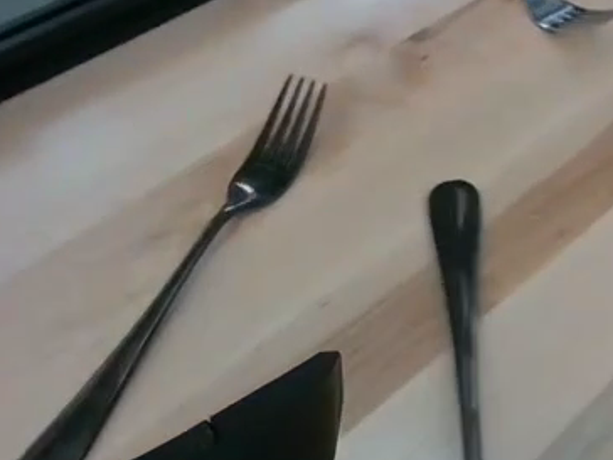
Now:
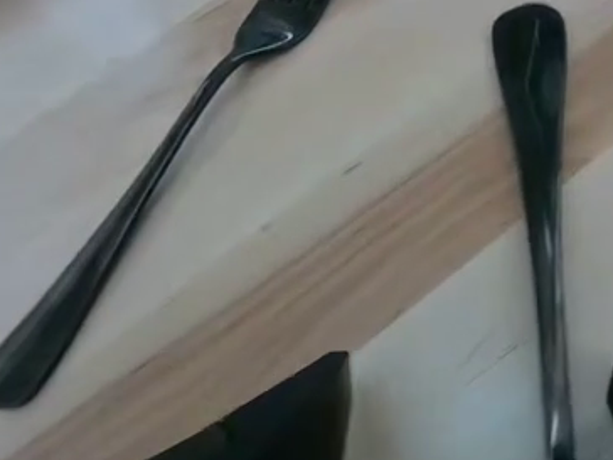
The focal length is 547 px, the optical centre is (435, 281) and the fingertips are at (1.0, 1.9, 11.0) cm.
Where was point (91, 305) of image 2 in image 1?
[109, 413]
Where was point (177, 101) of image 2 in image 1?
[180, 243]
